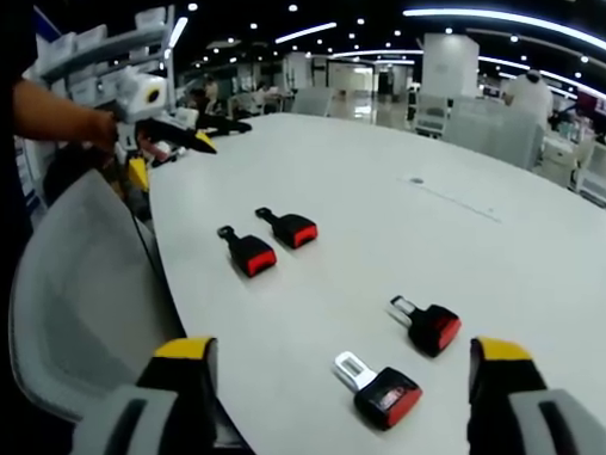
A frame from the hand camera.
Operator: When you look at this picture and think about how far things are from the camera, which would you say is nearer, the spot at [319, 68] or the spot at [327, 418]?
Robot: The spot at [327, 418].
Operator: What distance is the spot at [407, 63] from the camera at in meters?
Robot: Around 4.75 m.
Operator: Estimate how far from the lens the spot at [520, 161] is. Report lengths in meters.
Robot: Around 0.76 m.
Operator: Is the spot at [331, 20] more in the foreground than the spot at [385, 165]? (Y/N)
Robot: N.
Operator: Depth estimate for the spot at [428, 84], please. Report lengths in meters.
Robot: Around 3.94 m.
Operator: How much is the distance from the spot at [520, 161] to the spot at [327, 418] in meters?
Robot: Around 1.19 m.
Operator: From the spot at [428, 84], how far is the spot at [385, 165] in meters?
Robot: Around 4.73 m.
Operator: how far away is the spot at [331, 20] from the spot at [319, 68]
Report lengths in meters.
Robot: Around 1.61 m.
